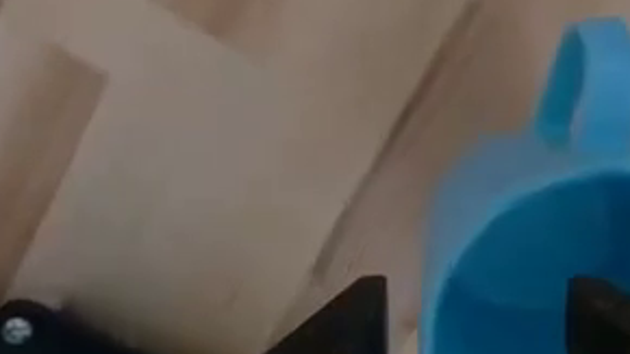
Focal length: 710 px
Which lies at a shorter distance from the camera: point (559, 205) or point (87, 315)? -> Point (559, 205)
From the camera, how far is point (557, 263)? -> 0.245 m
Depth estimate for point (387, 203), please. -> 0.260 m
